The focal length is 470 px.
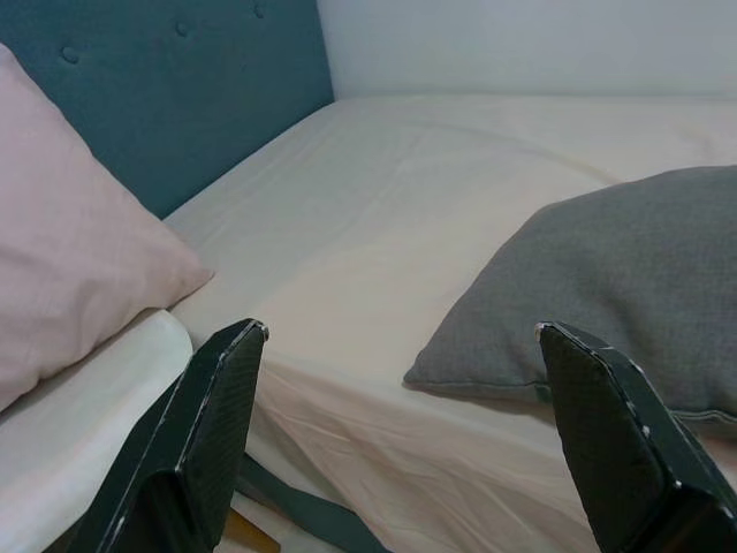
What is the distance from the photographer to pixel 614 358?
0.279 feet

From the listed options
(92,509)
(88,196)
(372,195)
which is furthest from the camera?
(372,195)

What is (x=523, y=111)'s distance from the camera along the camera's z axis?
920mm

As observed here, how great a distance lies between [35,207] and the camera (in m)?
0.496

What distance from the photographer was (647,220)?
37.9 centimetres

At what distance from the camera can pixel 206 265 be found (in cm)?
70.0

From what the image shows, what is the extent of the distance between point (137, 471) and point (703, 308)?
338 millimetres

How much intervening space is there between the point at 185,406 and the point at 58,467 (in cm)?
44.4

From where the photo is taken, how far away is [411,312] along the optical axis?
1.700ft

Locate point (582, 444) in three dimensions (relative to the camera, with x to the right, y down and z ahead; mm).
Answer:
(40, 32, 90)

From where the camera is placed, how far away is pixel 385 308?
1.754 ft

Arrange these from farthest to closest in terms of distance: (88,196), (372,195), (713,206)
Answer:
1. (372,195)
2. (88,196)
3. (713,206)

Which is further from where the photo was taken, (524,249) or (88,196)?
(88,196)

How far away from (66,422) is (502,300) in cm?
43.1

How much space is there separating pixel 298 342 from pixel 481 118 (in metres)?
0.636

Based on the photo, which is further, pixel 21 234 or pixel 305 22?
pixel 305 22

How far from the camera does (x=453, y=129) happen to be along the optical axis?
911 millimetres

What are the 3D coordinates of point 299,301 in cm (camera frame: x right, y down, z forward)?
(-8.7, 3.3, 57.9)

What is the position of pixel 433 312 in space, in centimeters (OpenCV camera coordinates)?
(6.7, 4.2, 51.0)

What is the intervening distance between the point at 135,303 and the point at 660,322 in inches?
20.91

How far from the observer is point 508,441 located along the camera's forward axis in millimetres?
371

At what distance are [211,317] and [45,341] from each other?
171 mm

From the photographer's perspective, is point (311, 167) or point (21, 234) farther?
point (311, 167)
